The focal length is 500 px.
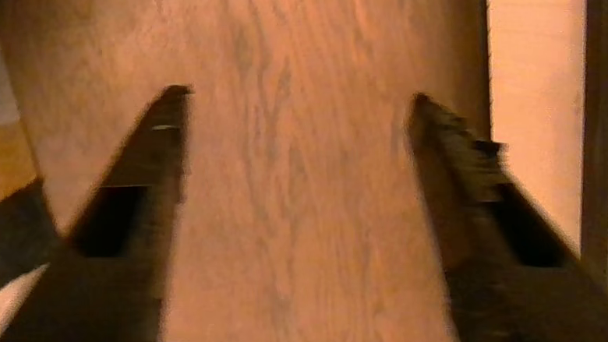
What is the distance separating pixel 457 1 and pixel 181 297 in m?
0.453

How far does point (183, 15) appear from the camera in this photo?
0.491m

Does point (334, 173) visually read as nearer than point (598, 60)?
No

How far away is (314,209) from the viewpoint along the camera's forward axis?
0.586 meters

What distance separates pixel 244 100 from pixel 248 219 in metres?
0.137

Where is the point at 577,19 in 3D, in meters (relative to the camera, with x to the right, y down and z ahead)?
(0.171, -0.096, 0.326)

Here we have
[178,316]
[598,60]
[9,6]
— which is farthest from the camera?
[178,316]

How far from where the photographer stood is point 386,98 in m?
0.562

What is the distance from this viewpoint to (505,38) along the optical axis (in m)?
0.411

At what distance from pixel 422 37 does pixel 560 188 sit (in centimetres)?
23.3

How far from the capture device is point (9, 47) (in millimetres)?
466

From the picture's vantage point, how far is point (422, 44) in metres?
0.551

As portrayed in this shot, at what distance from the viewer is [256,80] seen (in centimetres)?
52.6

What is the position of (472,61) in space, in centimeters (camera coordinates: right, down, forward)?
(18.5, -12.2, 56.7)

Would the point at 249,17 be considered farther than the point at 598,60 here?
Yes

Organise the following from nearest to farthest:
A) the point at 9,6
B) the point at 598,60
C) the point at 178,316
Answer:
1. the point at 598,60
2. the point at 9,6
3. the point at 178,316

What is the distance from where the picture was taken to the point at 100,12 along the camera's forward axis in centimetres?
47.4

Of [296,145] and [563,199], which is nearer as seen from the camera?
[563,199]

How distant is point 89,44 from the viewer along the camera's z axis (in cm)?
48.0

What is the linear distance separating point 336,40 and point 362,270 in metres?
0.275

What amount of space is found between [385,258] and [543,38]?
335mm

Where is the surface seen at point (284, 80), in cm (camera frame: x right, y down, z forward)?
(-2.2, -9.6, 53.2)

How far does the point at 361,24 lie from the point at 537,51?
0.202m
